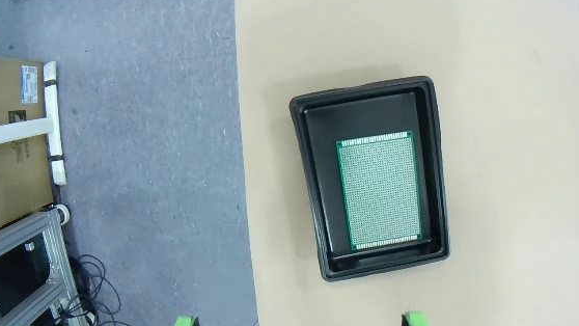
Operator: Edge to edge, how wide is the black ESD tray located at (394, 106)?
Robot: 0.133 meters or so.
Operator: I need the width of the green board located at (378, 165).
Robot: About 0.079 meters across.
Operator: depth of the black ESD tray located at (394, 106)
Robot: The black ESD tray located at (394, 106) sits about 0.358 meters away.
Operator: how far away is the green board located at (378, 165) from the camera in this shot
Robot: 0.379 meters.
